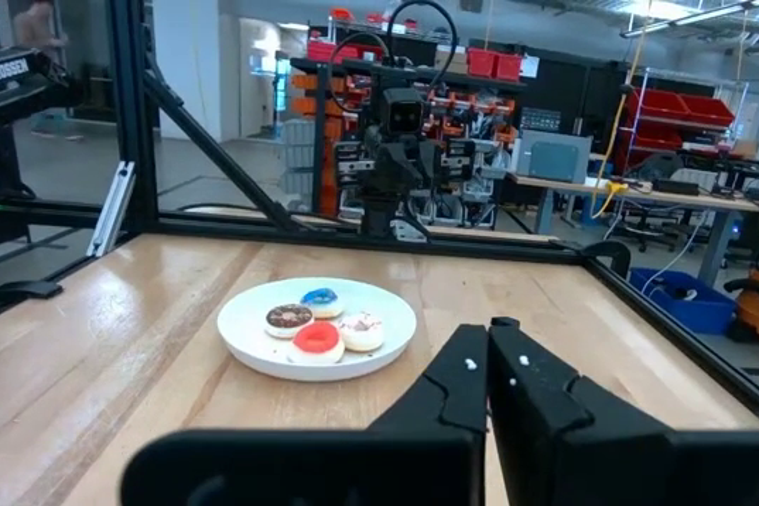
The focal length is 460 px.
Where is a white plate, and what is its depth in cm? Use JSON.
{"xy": [260, 351], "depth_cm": 41.4}
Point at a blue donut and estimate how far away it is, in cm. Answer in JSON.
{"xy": [320, 297], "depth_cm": 50.5}
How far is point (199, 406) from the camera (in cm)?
35.2
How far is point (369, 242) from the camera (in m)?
0.77
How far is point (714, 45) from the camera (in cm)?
486.7
